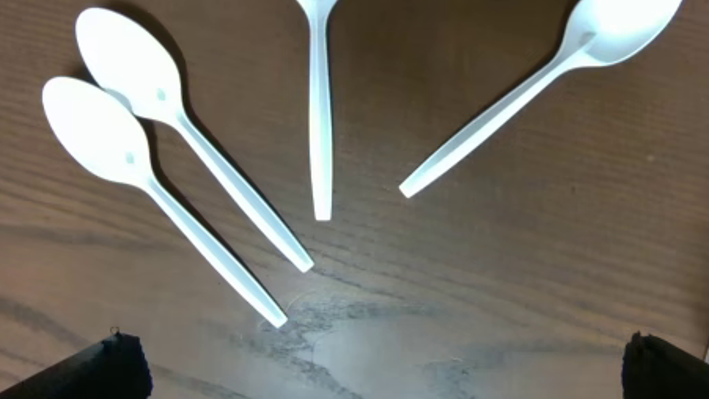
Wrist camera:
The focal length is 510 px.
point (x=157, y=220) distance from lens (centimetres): 27.5
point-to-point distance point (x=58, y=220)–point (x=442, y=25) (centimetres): 22.7
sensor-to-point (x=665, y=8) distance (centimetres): 23.1
